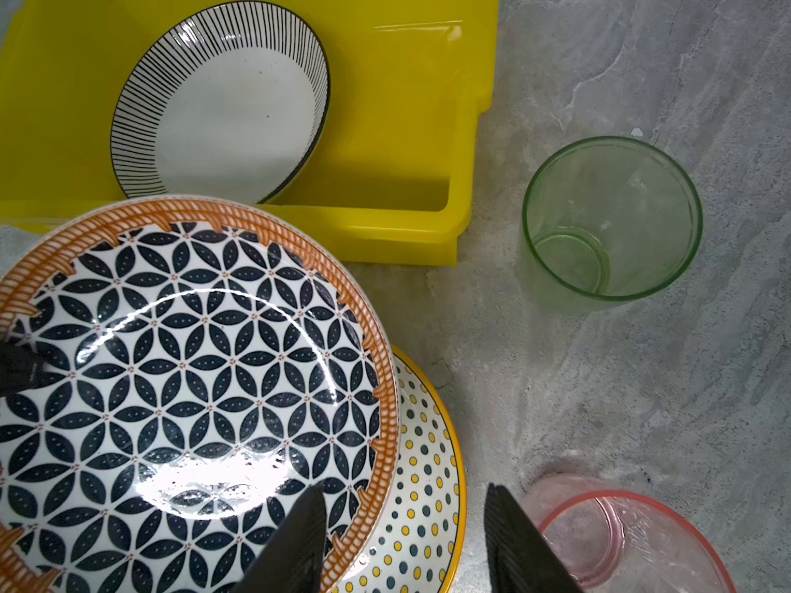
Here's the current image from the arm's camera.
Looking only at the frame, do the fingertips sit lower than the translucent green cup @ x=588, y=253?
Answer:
Yes.
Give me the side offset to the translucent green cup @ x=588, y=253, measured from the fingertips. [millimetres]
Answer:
About 138 millimetres right.
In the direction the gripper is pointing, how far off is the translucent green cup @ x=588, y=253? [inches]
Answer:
7.2 inches.
